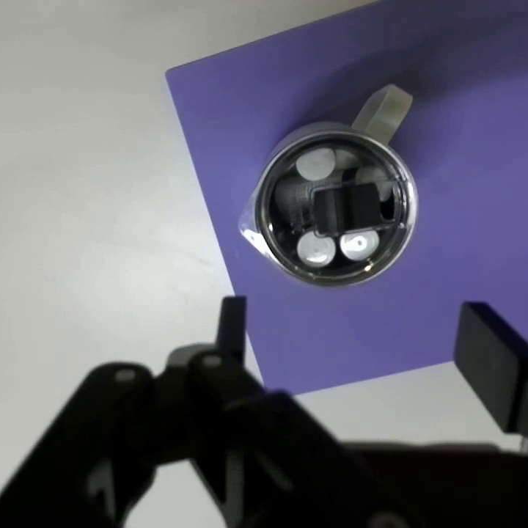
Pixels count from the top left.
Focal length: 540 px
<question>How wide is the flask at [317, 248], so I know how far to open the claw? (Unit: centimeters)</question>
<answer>8.3 cm or so.</answer>
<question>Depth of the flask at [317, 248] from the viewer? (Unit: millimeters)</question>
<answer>It's 295 mm away.</answer>
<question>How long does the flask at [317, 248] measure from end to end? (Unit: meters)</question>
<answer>It's about 0.122 m long.</answer>
